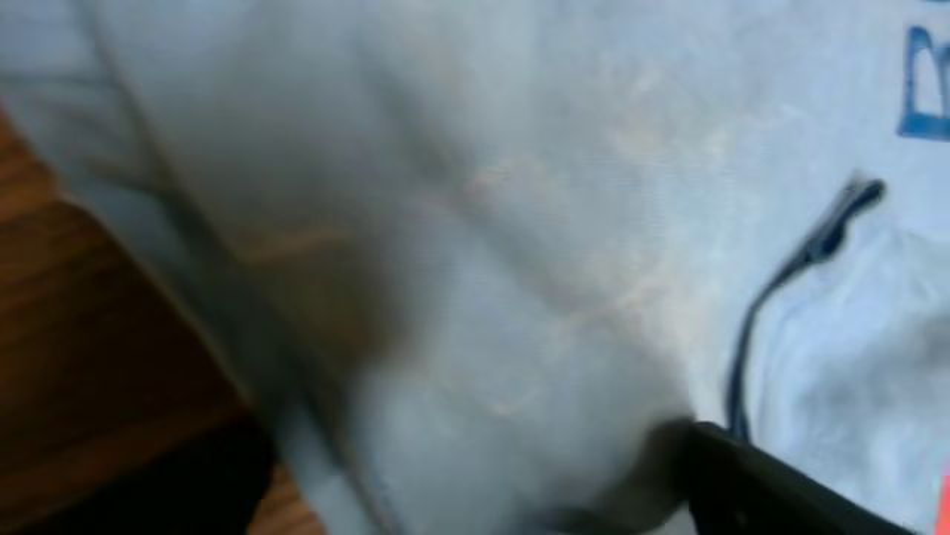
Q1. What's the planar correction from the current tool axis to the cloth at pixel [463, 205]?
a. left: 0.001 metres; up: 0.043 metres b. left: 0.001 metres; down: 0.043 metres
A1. a

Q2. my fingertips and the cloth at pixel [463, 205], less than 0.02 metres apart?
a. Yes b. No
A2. b

